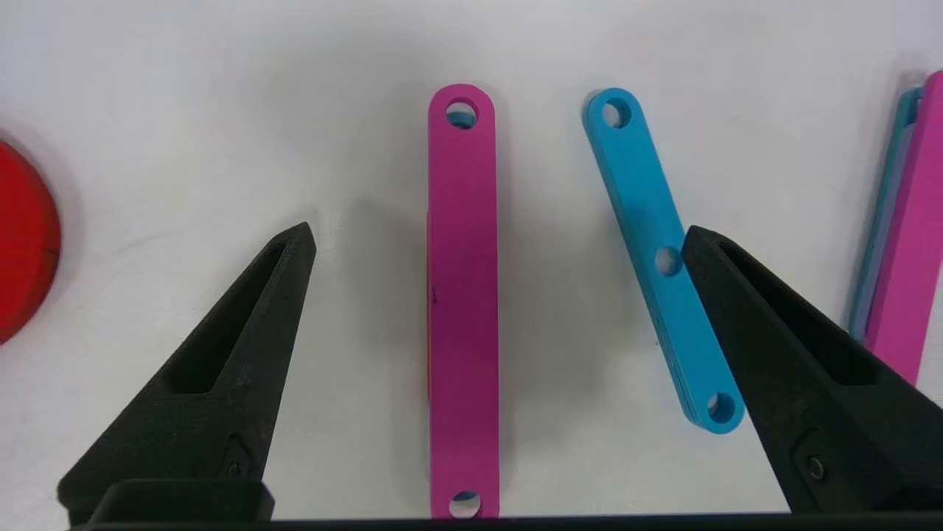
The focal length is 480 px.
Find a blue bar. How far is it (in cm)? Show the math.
Location: (647, 214)
Edge pixels: (603, 91), (723, 433)
Size in the image = sqrt((723 - 603)**2 + (433 - 91)**2) = 362 px
Real size ~ 11.7 cm
Distance from the camera = focal length * real size / size in the image = 480 * 11.7 / 362 = 15.5 cm
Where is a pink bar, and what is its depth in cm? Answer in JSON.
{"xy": [463, 296], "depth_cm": 13.7}
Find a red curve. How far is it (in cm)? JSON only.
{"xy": [26, 244], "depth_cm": 12.4}
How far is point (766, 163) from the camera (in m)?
0.172
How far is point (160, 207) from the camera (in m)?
0.135
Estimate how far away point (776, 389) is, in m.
0.085
